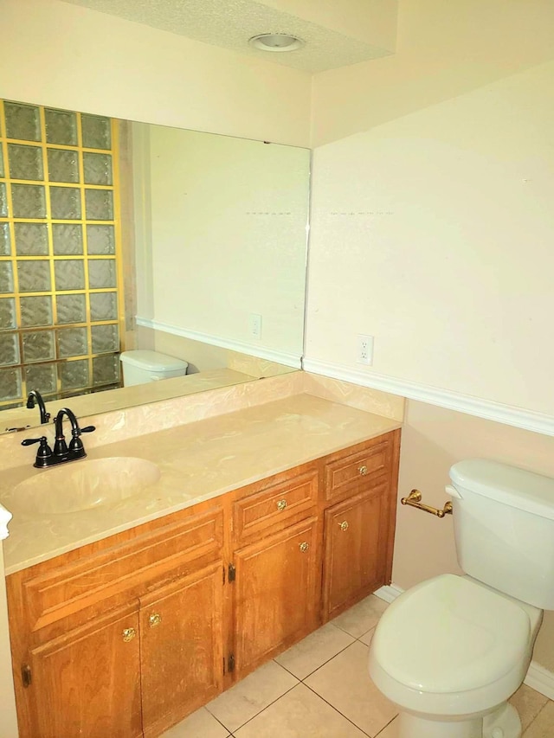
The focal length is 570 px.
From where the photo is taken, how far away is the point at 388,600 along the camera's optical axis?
2406 millimetres

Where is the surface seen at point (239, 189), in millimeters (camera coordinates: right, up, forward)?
(-155, 742, 2348)

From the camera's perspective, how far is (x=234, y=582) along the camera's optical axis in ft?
5.81

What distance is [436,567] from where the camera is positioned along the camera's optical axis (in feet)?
7.33

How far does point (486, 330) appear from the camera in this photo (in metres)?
1.94

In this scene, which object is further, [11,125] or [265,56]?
[265,56]

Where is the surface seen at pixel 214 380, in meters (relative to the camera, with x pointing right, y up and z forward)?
(-0.25, -0.05, 2.30)

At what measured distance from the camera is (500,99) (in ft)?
5.88

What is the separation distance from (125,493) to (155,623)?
43 cm

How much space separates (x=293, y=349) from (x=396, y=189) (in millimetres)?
827

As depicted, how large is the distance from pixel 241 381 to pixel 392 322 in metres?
0.66

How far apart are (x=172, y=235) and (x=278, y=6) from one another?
2.76 feet

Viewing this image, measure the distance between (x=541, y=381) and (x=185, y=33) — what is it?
162 cm

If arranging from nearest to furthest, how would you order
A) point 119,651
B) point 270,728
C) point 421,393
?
point 119,651 < point 270,728 < point 421,393

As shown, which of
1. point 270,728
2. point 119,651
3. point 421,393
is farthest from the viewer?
point 421,393

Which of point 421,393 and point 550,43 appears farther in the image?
point 421,393

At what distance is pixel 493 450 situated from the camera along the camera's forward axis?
1.99 m

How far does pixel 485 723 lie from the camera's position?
5.92 ft

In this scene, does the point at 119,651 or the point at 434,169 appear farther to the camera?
the point at 434,169

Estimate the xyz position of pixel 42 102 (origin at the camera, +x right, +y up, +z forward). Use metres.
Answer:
(-0.69, 0.78, 1.67)

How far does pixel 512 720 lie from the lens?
1.82 meters

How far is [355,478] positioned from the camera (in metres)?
2.12

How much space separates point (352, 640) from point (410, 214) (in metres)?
1.62
